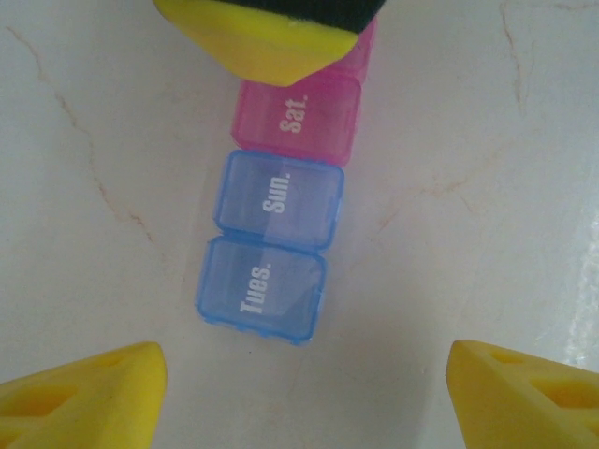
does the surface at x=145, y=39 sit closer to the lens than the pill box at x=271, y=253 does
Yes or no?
no
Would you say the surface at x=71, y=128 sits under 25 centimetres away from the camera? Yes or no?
yes
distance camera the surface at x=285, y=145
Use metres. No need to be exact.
It's 0.12 metres away.
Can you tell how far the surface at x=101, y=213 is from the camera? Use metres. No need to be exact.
It's roughly 0.15 metres from the lens.
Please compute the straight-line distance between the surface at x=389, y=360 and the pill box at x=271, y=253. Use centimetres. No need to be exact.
roughly 6 centimetres
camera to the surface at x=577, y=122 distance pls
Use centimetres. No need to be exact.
That's 12 centimetres.
